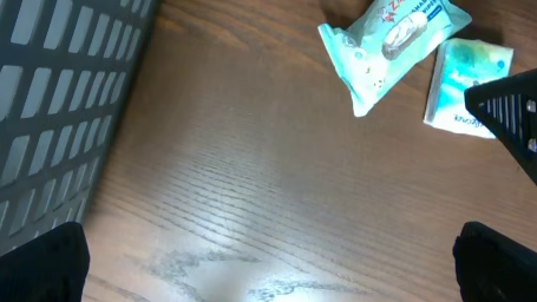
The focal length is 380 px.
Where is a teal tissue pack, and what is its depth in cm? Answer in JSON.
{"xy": [472, 63], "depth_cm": 30.5}
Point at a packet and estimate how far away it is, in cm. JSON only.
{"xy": [412, 19], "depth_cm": 29.8}
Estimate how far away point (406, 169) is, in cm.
34.0
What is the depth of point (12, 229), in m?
0.216
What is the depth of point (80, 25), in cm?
21.7
